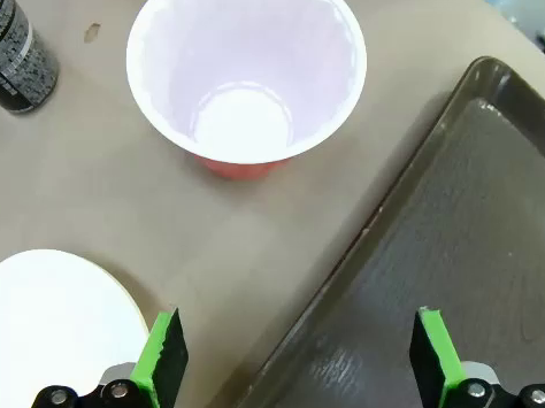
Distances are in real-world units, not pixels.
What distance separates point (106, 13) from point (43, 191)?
0.446 feet

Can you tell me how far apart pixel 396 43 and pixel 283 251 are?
17.1 cm

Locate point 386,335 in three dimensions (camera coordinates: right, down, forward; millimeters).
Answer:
(70, 81, 243)

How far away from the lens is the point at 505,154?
270 mm

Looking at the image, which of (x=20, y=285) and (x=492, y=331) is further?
(x=492, y=331)

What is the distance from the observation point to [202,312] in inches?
9.45

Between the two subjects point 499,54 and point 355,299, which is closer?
point 355,299

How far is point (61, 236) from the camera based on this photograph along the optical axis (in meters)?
0.240

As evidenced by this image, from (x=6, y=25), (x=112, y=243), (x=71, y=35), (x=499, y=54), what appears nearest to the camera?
(x=6, y=25)

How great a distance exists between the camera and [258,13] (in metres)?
0.184

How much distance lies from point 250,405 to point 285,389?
0.080 feet

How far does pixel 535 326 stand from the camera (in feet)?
0.821

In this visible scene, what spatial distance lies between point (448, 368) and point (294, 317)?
0.151 meters

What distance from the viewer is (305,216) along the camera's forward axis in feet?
0.834

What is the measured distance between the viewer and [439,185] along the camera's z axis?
0.859 feet

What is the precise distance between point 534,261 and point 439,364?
0.212 metres

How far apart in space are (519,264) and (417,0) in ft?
0.707

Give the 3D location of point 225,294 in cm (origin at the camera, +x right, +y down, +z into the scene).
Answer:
(-2.8, 5.4, 24.3)

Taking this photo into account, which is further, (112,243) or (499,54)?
(499,54)

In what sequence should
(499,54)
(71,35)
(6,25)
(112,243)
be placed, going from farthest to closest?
1. (499,54)
2. (71,35)
3. (112,243)
4. (6,25)

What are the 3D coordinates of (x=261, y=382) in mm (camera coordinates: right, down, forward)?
(-6, 97, 214)

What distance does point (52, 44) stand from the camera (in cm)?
26.1

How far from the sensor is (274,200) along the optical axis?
25.4 centimetres
